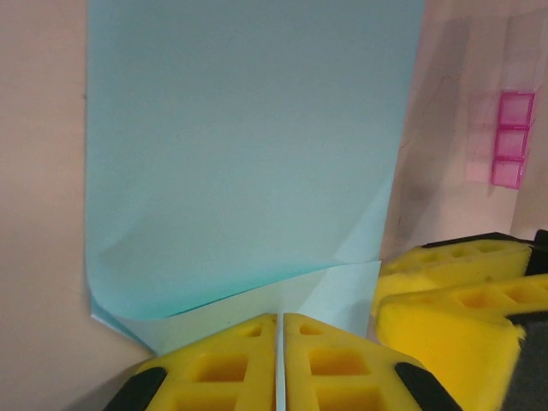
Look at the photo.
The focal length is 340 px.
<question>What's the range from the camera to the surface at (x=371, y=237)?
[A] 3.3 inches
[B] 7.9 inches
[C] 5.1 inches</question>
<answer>C</answer>
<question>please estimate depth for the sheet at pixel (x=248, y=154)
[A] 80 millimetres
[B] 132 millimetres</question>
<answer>A</answer>
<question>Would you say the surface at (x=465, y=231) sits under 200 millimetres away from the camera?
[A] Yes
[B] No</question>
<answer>B</answer>
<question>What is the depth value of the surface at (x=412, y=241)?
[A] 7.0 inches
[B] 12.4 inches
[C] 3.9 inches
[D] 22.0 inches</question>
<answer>A</answer>
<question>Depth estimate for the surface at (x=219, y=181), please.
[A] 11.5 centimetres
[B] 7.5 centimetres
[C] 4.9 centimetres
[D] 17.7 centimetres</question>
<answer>B</answer>
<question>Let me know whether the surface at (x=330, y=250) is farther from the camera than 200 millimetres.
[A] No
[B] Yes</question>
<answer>A</answer>
